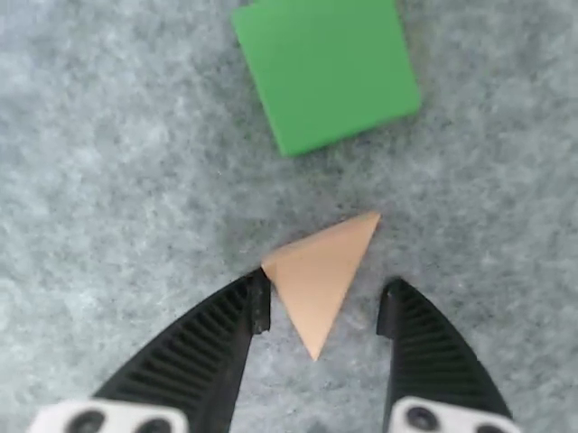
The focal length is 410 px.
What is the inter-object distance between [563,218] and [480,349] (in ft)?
0.152

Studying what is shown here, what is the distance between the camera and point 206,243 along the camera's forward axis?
12.1 centimetres

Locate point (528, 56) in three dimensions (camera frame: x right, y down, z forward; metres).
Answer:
(0.057, -0.040, 0.101)

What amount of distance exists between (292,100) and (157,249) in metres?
0.061

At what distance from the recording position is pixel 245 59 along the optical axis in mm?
105

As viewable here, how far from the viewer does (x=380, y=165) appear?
112 millimetres

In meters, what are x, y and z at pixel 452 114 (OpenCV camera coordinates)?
(0.040, -0.027, 0.106)

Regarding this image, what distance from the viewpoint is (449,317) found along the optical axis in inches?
4.89

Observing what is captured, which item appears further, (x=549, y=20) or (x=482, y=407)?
(x=549, y=20)

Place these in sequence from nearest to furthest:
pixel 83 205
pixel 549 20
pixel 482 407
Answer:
1. pixel 482 407
2. pixel 549 20
3. pixel 83 205

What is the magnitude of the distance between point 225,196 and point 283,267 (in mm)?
26

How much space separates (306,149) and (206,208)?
35 mm

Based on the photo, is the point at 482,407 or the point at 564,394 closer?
the point at 482,407

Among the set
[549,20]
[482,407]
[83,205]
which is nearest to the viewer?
[482,407]

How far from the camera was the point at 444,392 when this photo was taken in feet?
0.267

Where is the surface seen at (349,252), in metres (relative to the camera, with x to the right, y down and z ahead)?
(0.013, 0.009, 0.108)

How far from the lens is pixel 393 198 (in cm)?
11.4

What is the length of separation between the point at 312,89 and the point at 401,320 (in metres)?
0.061

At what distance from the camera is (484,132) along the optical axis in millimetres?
107

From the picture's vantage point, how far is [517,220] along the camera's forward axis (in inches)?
4.47

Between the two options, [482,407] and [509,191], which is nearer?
[482,407]

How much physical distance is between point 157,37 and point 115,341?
9.4cm

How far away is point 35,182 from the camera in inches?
4.68
